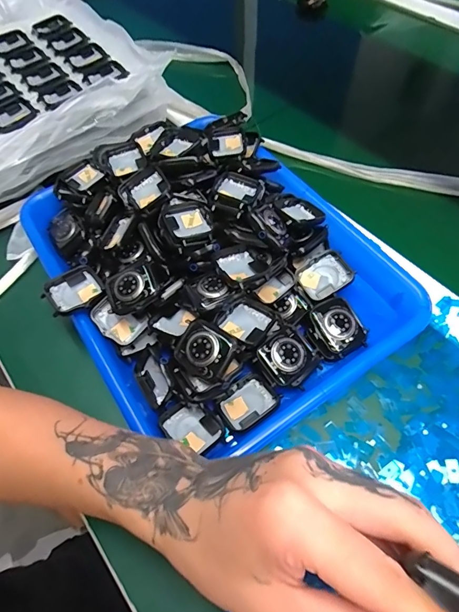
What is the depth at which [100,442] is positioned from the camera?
232 millimetres

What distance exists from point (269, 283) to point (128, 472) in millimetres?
189

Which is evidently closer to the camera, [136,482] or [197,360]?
[136,482]

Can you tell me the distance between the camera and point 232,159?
0.381 meters

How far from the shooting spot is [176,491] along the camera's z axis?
7.67 inches

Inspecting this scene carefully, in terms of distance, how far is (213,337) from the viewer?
0.946ft

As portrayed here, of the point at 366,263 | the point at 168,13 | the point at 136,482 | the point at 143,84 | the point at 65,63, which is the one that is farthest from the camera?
the point at 168,13

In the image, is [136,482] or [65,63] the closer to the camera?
[136,482]

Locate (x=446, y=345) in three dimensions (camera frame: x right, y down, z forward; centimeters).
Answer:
(17.8, 3.2, 32.6)

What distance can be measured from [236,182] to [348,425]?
22.6 centimetres

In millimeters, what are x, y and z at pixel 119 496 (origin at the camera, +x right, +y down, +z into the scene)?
(-56, 98, 204)

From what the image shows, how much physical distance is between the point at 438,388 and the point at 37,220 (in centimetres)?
40.6

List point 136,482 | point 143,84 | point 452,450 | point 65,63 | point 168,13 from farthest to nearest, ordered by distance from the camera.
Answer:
point 168,13 > point 65,63 > point 143,84 > point 452,450 > point 136,482

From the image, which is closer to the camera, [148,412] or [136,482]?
[136,482]

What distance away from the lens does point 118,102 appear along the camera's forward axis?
41.9cm

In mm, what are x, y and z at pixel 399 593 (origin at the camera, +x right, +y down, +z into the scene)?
(60, 102, 141)

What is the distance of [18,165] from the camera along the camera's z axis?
1.311 feet

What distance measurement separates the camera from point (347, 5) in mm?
1075

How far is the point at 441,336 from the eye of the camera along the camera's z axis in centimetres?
33.0

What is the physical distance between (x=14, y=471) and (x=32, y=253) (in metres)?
0.233

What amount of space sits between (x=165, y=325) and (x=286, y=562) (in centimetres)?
21.3

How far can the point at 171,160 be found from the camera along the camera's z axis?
369 mm

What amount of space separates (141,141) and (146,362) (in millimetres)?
243
